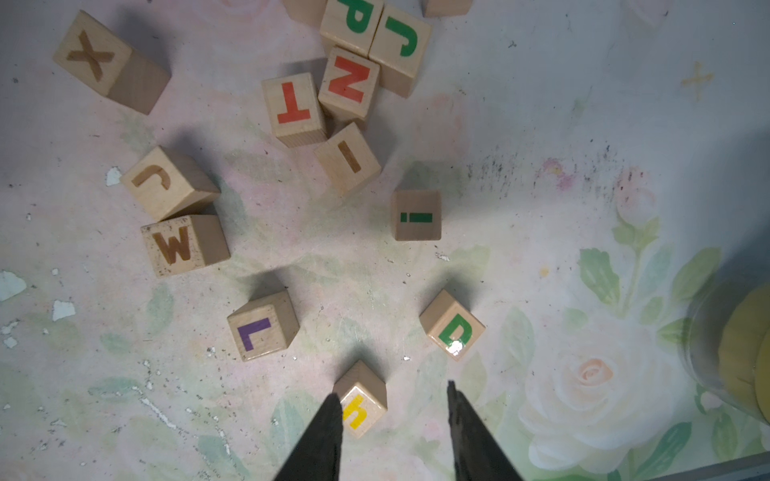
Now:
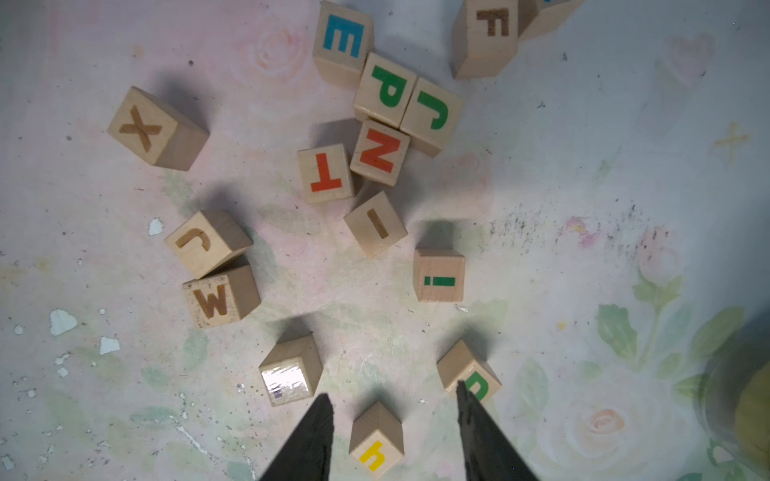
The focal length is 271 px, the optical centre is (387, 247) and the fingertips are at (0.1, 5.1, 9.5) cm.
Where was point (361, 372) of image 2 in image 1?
[340, 329]
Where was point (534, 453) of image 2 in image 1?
[524, 409]
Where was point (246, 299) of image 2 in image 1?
[213, 247]
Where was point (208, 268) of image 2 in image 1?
[168, 209]
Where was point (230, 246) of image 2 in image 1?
[193, 185]
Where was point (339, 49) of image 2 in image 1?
out of view
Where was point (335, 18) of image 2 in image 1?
out of view
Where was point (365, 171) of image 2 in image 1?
[334, 102]
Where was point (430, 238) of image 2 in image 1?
[407, 183]
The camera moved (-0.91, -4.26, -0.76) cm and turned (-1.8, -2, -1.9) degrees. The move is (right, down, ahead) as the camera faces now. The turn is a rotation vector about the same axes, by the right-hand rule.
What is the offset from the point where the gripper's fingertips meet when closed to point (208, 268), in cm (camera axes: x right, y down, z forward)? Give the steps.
In image 1: (168, 209)
Lens distortion: small
With the camera's turn undone = (168, 209) rotated by (1.8, 2, 1.9) degrees = (184, 194)
Shift in y = 194 − 268 = -74 px
Pixels from centre = 194 − 247 = -53 px
Depth = (focal length × move down − pixels from centre × move ahead) / shift = (271 × (-4.26) − (-53) × (-0.76)) / (-74) = (-1154.46 − 40.28) / (-74) = -1194.74 / (-74) = 16.1 cm
Right of the camera = (x − centre x) × depth / focal length = (208 − 387) × 16.1 / 271 = -10.6 cm
Down from the camera = (y − centre y) × depth / focal length = (268 − 247) × 16.1 / 271 = 1.2 cm
From the fingertips = (right, down, depth) − fingertips = (-10.6, 1.2, 16.1) − (0.1, 5.1, 9.5) = (-10.7, -3.9, 6.6) cm
Would closing now pinch that exact spot? no
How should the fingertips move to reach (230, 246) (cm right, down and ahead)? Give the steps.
In image 1: (193, 185)
Lens distortion: small
With the camera's turn undone = (193, 185) rotated by (1.8, 2, 1.9) degrees = (208, 171)
Shift in y = 171 − 246 = -75 px
Pixels from centre = 171 − 247 = -76 px
Depth = (focal length × move down − pixels from centre × move ahead) / shift = (271 × (-4.26) − (-76) × (-0.76)) / (-75) = (-1154.46 − 57.76) / (-75) = -1212.22 / (-75) = 16.2 cm
Right of the camera = (x − centre x) × depth / focal length = (230 − 387) × 16.2 / 271 = -9.4 cm
Down from the camera = (y − centre y) × depth / focal length = (246 − 247) × 16.2 / 271 = -0.1 cm
From the fingertips = (right, down, depth) − fingertips = (-9.4, -0.1, 16.2) − (0.1, 5.1, 9.5) = (-9.5, -5.2, 6.7) cm
Would closing now pinch that exact spot? no
